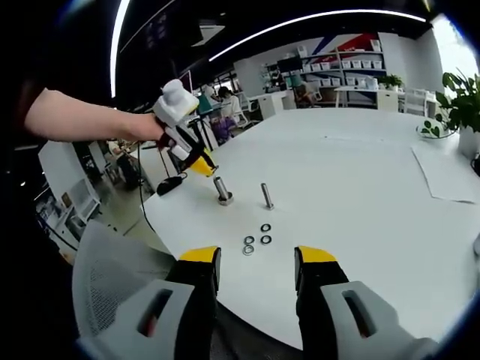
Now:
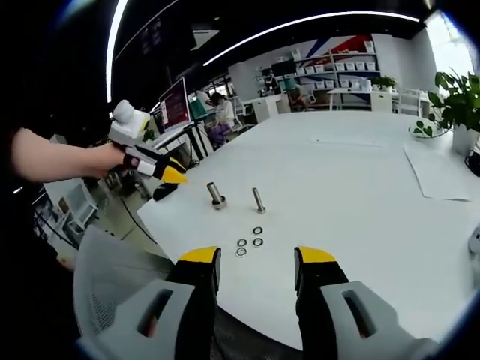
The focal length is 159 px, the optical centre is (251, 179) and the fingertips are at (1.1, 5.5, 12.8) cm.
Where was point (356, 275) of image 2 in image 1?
[357, 275]
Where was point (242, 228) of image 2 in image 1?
[249, 225]
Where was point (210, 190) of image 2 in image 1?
[216, 185]
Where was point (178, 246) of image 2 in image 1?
[183, 243]
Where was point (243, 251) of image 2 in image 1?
[250, 249]
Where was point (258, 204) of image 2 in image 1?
[266, 200]
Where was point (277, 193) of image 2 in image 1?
[285, 189]
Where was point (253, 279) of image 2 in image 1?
[260, 278]
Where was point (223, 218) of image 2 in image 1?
[230, 215]
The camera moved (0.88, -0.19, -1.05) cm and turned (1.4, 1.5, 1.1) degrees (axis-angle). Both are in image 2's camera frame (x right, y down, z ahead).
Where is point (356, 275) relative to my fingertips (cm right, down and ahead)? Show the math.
Match in image 1: (357, 275)
Lens distortion: too large to triangulate
Estimated depth ≈ 15.5 cm
Right of the camera ≈ 14.7 cm
Down from the camera ≈ 13.6 cm
Offset = (right, down, depth) - fingertips = (14.7, 13.6, 15.5) - (1.1, 5.5, 12.8) = (13.6, 8.1, 2.7) cm
Between the fingers? no
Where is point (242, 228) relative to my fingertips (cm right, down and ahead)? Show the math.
Match in image 1: (249, 225)
Lens distortion: small
Without the rotation = (249, 225) rotated by (-1.4, -1.5, -1.1) degrees = (246, 229)
Disparity in x = 246 - 242 = 4 px, too small to triangulate
Estimated depth ≈ 30.6 cm
Right of the camera ≈ -1.9 cm
Down from the camera ≈ 9.8 cm
Offset = (right, down, depth) - fingertips = (-1.9, 9.8, 30.6) - (1.1, 5.5, 12.8) = (-3.0, 4.3, 17.8) cm
Between the fingers? no
